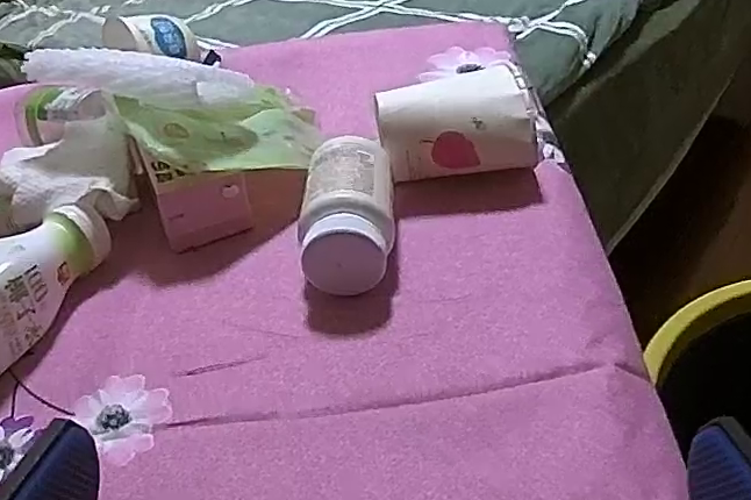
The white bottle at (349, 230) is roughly 4 cm across.
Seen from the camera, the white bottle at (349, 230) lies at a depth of 32 cm.
